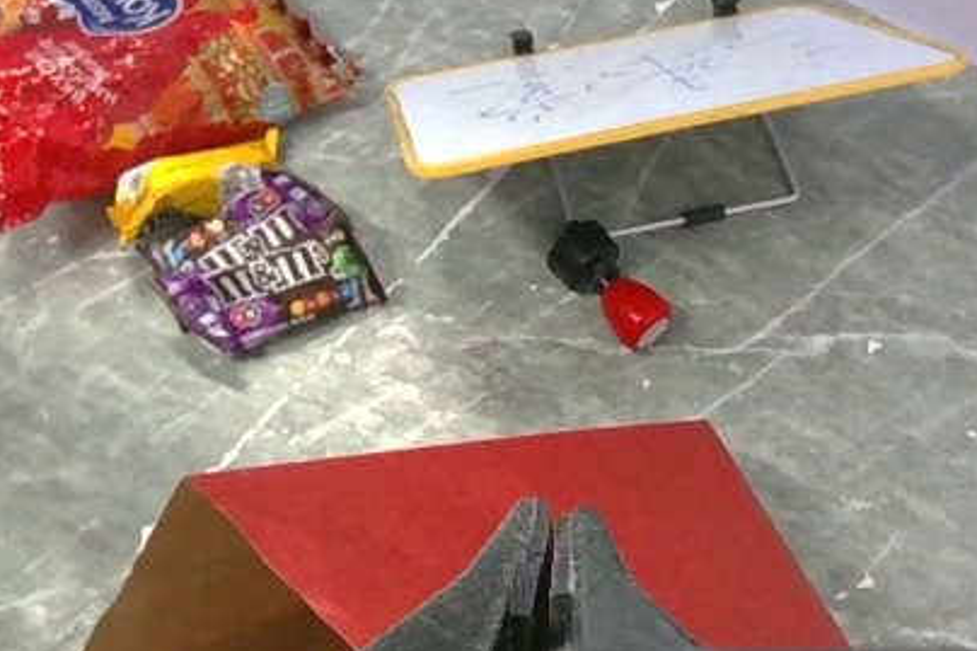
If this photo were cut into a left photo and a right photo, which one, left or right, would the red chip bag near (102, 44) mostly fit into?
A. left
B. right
A
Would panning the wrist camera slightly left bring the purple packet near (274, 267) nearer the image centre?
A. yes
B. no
A
